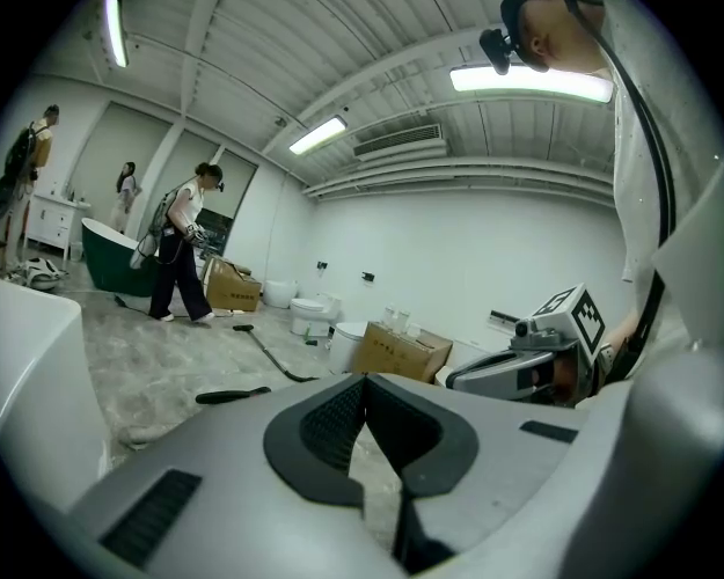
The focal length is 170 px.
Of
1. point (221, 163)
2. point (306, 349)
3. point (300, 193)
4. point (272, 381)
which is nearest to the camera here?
point (272, 381)

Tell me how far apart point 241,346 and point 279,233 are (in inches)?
111.59

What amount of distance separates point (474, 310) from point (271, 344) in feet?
7.274

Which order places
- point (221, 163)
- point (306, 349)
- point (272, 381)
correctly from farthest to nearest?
point (221, 163) > point (306, 349) > point (272, 381)

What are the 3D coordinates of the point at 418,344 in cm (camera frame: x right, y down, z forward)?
(40.7, 39.7, 119.2)

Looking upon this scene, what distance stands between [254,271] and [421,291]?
3.262m

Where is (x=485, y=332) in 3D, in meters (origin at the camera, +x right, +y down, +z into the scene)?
(1.274, 0.449, 1.552)

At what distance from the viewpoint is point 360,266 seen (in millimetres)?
2732

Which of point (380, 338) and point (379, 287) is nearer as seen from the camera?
point (380, 338)

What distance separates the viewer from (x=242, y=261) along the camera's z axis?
3.130m

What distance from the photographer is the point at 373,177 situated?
2492 millimetres

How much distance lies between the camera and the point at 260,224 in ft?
10.602

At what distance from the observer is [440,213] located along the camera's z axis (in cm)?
207.4

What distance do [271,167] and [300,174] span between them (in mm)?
657

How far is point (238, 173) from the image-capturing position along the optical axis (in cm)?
268.7

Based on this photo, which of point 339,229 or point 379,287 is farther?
point 339,229

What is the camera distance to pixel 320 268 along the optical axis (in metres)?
3.330

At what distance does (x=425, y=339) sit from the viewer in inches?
55.79

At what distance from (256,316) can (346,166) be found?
3.025m

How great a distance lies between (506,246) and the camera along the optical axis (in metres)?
1.546

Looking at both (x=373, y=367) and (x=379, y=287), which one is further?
(x=379, y=287)

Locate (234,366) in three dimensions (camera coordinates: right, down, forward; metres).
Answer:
(-1.012, 0.614, 1.146)

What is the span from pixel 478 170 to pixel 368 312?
2.278 meters
